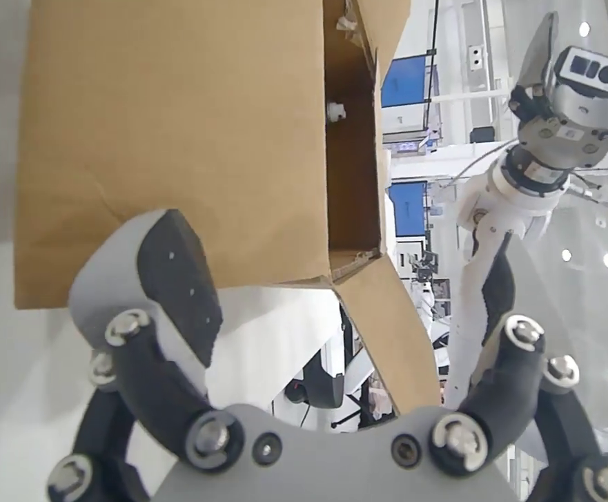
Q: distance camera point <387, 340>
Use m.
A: About 0.208 meters
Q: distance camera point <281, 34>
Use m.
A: About 0.149 meters
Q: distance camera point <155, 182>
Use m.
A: About 0.124 meters
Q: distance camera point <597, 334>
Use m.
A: About 4.919 meters
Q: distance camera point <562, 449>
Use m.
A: About 0.067 meters
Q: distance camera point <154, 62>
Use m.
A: About 0.119 meters
